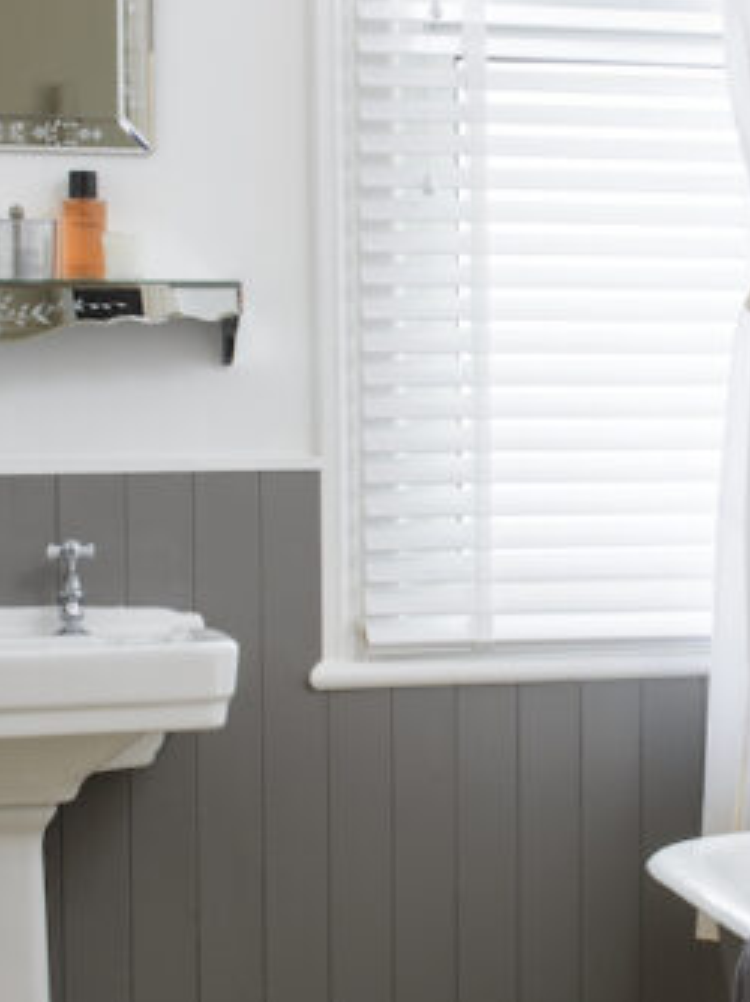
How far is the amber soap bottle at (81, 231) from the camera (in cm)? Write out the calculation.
Edges: (81, 168), (80, 280)
Real size ≈ 14.8 cm
Size in pixels = √((81 − 80)² + (280 − 168)²) = 112 px
Focal length ≈ 2330 px
Distance from the camera = focal length × real size ÷ size in pixels = 2330 × 14.8 ÷ 112 = 307.9 cm
